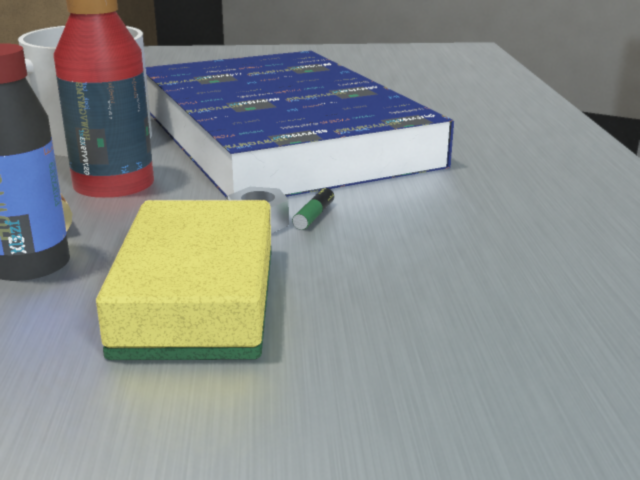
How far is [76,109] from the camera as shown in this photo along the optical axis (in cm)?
48.3

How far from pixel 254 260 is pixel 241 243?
0.76 inches

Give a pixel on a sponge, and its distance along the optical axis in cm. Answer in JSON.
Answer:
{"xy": [189, 283], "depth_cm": 34.0}

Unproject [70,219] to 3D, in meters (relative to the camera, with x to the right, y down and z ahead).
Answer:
(-0.144, -0.012, 0.452)

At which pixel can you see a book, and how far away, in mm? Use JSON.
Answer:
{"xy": [294, 123], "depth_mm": 533}

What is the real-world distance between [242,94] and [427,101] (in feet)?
0.63

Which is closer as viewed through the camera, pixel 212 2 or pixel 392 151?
pixel 392 151

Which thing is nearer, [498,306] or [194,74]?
[498,306]

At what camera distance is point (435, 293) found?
39.7cm

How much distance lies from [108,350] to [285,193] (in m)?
0.20

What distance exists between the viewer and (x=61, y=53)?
474mm

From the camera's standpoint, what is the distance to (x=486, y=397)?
32.0 cm

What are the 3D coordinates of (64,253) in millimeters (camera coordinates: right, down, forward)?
(-137, 7, 421)

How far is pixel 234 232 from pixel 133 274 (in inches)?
2.35

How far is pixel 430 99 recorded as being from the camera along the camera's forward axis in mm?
716

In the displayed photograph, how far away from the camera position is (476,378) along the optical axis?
33.2cm

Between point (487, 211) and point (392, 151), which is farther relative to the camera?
point (392, 151)

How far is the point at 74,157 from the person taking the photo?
0.50m

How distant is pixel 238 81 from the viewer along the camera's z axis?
633 mm
